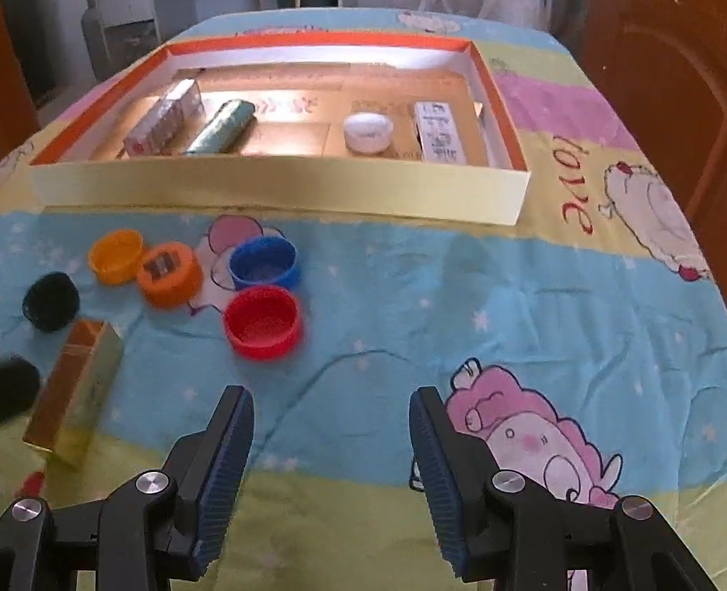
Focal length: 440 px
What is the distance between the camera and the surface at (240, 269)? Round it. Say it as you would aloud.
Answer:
seven inches
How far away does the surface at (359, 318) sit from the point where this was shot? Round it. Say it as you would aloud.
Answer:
seven inches
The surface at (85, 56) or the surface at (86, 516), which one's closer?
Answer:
the surface at (86, 516)
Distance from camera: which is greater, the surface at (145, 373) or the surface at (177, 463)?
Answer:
the surface at (145, 373)
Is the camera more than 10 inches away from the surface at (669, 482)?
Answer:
nope
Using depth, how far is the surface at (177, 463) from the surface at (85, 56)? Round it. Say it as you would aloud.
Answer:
one hundred eighteen inches
